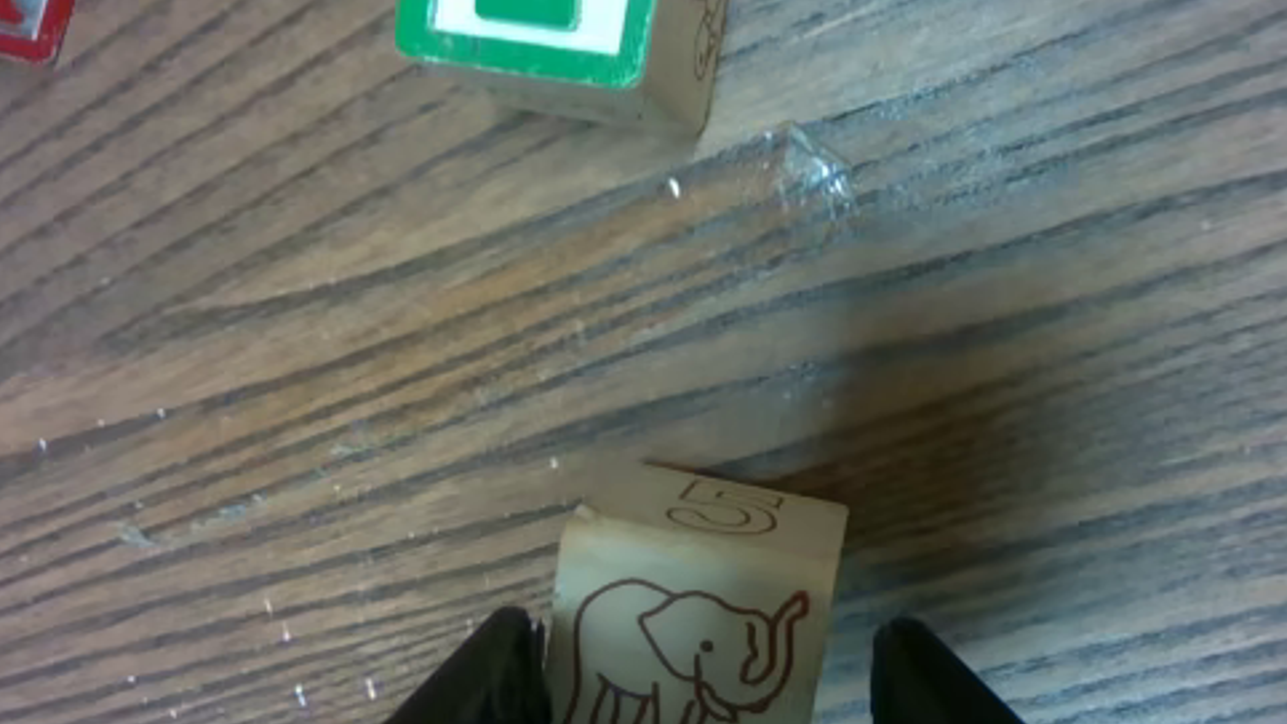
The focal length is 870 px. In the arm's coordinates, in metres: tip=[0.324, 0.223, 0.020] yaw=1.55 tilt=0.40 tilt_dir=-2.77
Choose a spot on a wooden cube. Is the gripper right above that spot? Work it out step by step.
Wooden cube: pixel (698, 557)
Spot straight below the gripper: (727, 658)
Offset right in the image: about -0.002 m
Offset up in the image: about 0.013 m
Image right, in the arm's axes = (cos(yaw), sin(yaw)) = (cos(1.55), sin(1.55)) = (0.021, 1.000)
Image up, in the arm's axes = (-sin(yaw), cos(yaw)) = (-1.000, 0.021)
Move = offset right * image right + offset up * image up = -0.002 * (0.021, 1.000) + 0.013 * (-1.000, 0.021) = (-0.013, -0.002) m
New position = tip + move = (0.324, 0.223) + (-0.013, -0.002) = (0.311, 0.221) m
Distance to move = sqrt((-0.013)^2 + (-0.002)^2) = 0.013 m
Lined up (within 0.02 m)? 0.013 < 0.02, so yes
